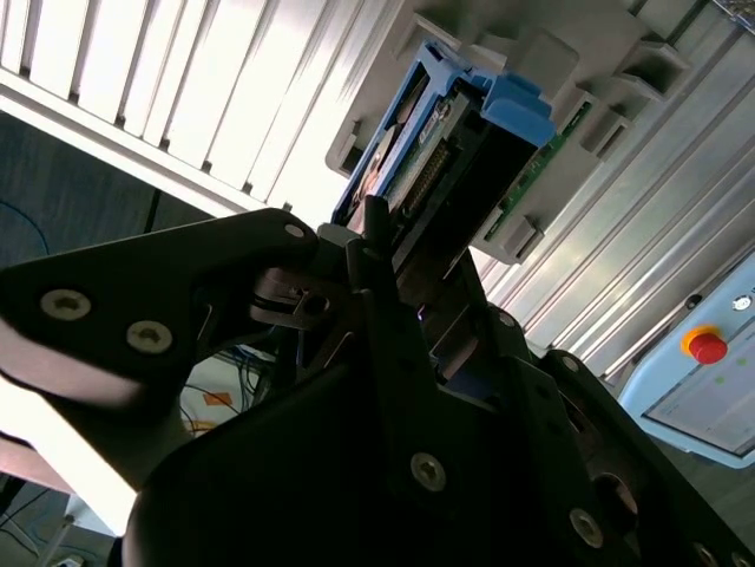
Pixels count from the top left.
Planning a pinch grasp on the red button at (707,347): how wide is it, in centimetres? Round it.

3 centimetres

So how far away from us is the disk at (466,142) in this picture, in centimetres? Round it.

13 centimetres

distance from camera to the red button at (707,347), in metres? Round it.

0.43 metres

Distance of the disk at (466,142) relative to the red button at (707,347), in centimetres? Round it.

43 centimetres

